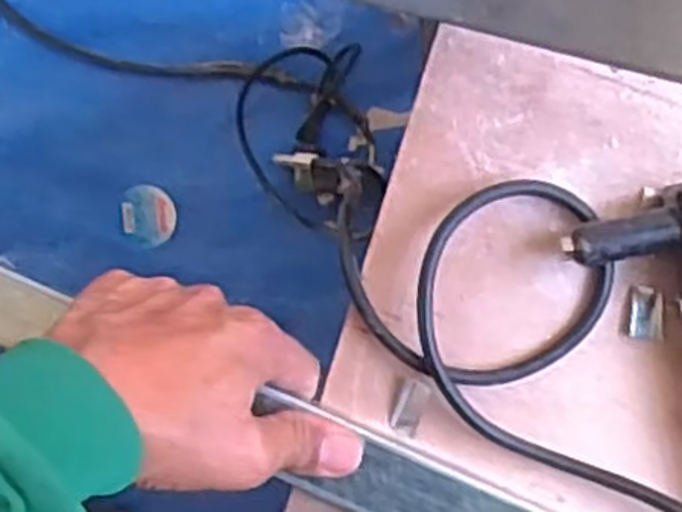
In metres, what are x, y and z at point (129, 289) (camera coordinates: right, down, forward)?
(-0.093, 0.015, 0.429)

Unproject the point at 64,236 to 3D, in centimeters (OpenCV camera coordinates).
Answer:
(-31.4, -2.2, 109.7)

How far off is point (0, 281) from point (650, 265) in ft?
0.963

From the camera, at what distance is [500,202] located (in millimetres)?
448

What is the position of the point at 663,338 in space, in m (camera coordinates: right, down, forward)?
(0.135, 0.035, 0.444)

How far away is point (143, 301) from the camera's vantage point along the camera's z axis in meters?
0.417

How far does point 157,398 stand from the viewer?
14.42 inches

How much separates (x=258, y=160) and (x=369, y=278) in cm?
55.4

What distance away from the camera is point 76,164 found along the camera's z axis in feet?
3.542

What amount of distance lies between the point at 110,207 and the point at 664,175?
749 mm

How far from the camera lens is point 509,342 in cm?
45.1

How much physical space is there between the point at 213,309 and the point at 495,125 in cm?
14.6

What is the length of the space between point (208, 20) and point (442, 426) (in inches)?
27.12

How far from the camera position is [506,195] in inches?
17.02

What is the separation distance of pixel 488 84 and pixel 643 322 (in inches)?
4.80

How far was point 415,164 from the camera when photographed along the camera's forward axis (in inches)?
17.68

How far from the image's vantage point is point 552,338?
0.449m

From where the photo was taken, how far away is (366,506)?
452mm
